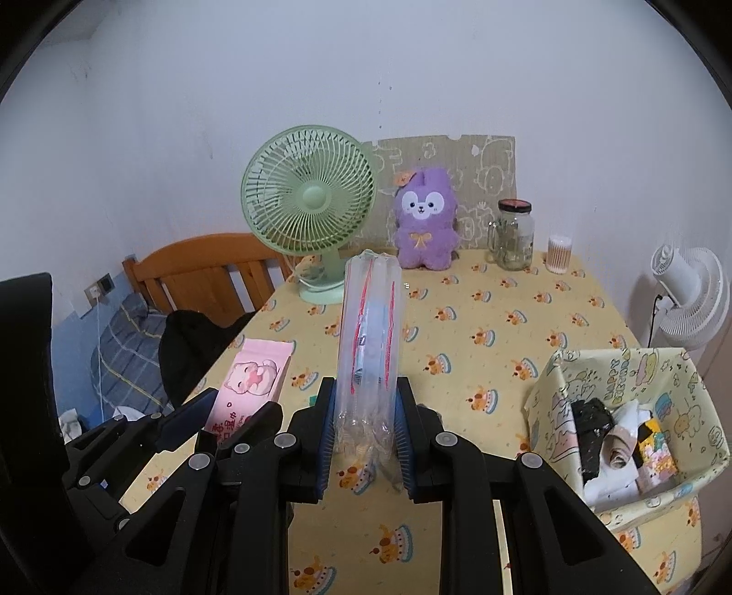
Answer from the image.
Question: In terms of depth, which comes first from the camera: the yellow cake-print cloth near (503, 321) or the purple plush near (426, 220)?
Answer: Looks like the yellow cake-print cloth.

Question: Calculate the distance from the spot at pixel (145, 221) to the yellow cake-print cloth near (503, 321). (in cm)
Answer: About 120.8 centimeters apart.

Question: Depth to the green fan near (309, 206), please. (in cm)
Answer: 38.4 centimeters, roughly.

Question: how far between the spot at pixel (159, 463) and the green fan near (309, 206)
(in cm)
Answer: Roughly 41.8 centimeters in a straight line.

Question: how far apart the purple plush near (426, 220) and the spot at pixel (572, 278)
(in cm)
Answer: Around 33.4 centimeters.

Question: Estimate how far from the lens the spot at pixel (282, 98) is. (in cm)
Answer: It's 51.2 centimeters away.

